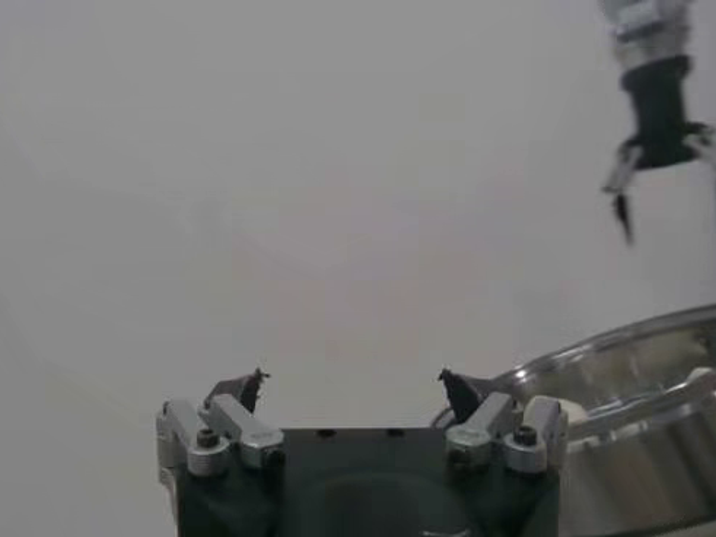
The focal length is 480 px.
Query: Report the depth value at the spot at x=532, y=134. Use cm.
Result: 89.4
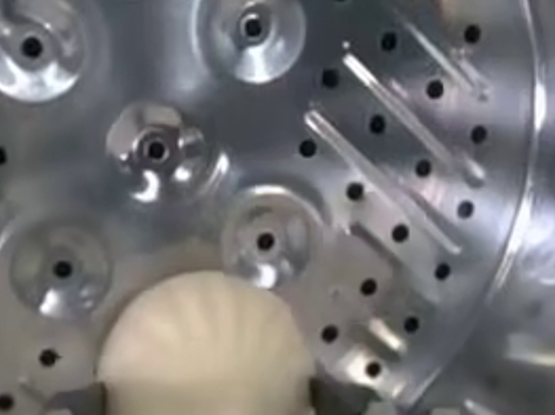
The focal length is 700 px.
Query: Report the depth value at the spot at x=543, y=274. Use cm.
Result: 26.3
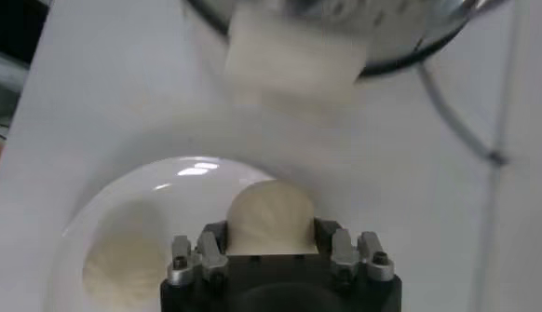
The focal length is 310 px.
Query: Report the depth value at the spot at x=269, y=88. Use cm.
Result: 18.8
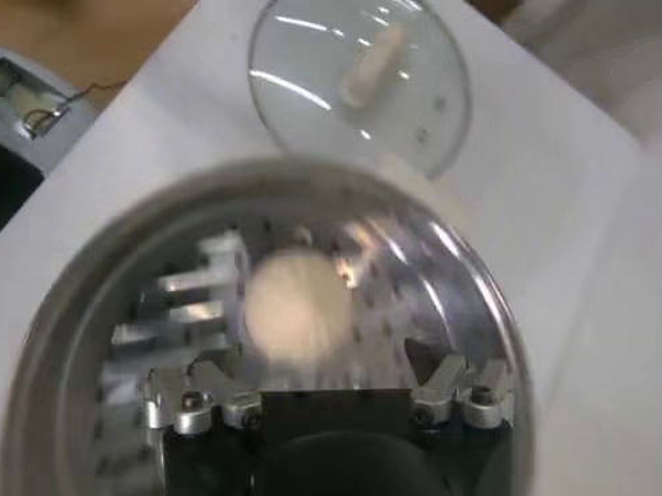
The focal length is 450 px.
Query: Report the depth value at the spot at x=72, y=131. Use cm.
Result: 96.5
